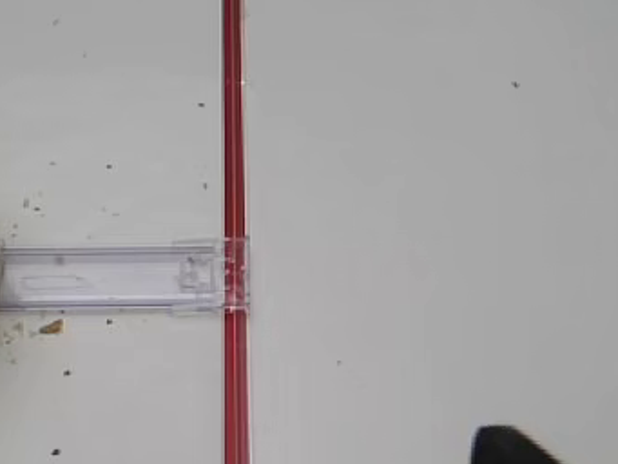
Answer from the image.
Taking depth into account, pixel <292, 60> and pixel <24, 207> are 6.5 inches apart.
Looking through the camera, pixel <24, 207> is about 16.0 inches away.
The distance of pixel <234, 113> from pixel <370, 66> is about 3.2 inches.
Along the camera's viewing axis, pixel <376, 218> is 16.4 inches out.
